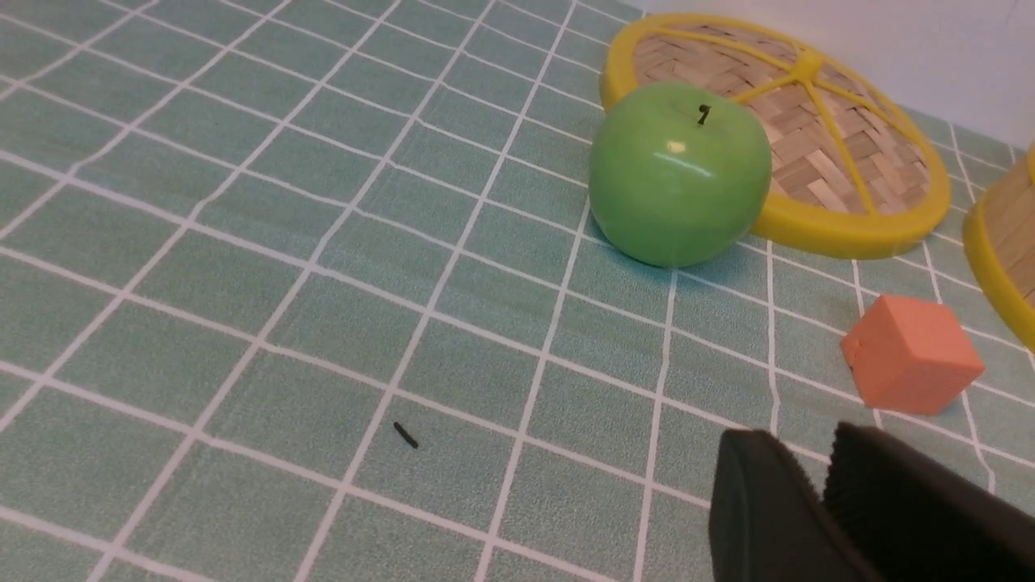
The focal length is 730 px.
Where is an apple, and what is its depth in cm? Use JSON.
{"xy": [679, 173], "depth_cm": 29.0}
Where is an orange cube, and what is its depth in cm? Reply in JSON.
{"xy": [910, 364], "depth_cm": 29.3}
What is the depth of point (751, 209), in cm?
30.5
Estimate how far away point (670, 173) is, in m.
0.29
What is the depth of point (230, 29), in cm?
37.1
